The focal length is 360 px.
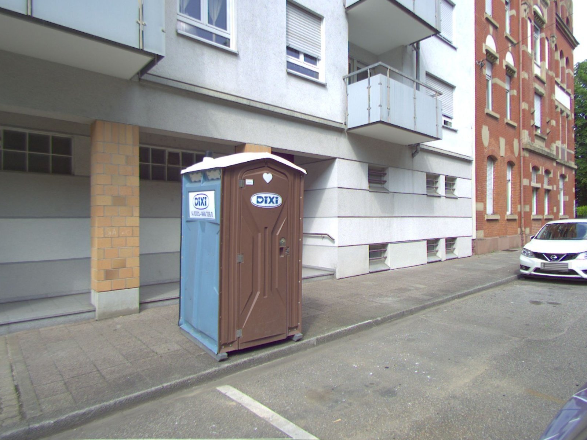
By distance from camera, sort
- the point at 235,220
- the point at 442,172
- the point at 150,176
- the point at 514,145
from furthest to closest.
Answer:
the point at 514,145
the point at 442,172
the point at 150,176
the point at 235,220

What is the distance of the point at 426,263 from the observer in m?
11.2

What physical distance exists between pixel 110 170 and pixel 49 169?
1474mm

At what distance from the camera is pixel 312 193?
935cm

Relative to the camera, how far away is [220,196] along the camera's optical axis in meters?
3.90

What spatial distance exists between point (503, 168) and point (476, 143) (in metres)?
2.74

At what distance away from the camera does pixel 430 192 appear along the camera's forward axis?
11605 mm

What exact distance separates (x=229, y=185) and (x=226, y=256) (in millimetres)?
729

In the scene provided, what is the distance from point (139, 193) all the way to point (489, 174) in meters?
14.3

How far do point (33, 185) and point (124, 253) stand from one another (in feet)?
6.42

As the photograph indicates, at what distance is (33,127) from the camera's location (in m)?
5.83

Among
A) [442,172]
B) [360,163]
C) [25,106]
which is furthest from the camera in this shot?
[442,172]

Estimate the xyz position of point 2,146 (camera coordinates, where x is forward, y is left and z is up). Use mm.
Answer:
(5586, 4494, 1098)

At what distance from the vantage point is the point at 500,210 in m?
15.4

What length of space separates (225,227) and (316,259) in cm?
561

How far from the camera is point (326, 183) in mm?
8960

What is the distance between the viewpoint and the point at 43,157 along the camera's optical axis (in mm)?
5977

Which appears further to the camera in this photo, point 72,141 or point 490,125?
point 490,125

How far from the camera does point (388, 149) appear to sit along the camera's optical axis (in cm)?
1003

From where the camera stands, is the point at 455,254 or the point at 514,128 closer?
the point at 455,254

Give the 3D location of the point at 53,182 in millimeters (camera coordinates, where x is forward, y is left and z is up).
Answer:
(6002, 3967, 600)

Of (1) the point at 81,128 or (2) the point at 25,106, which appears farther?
(1) the point at 81,128

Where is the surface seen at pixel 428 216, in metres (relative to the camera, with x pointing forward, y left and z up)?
(11.50, -4.25, 0.10)
